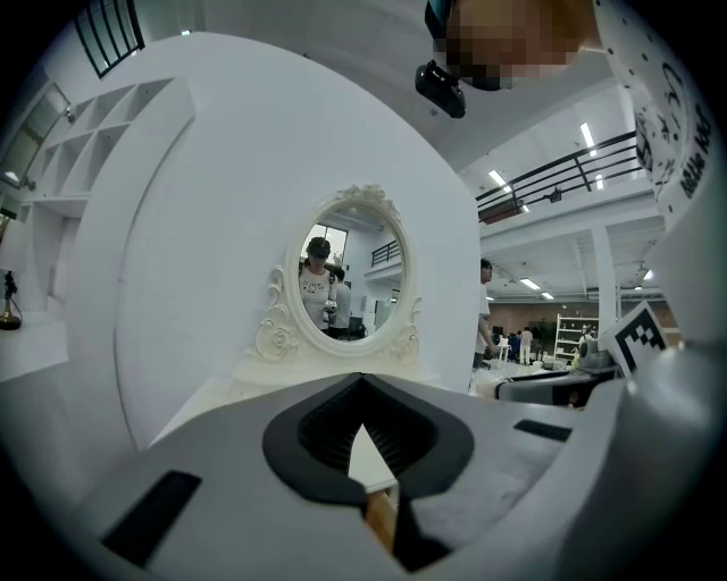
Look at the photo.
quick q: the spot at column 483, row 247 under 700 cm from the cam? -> Yes
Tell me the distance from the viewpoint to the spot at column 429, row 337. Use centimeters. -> 79.0 cm
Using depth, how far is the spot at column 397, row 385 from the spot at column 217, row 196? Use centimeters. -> 80.4 cm
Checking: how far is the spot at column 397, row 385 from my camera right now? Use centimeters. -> 9.0 cm
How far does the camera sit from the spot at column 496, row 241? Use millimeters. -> 2784 mm
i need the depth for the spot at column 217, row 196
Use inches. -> 19.1 in
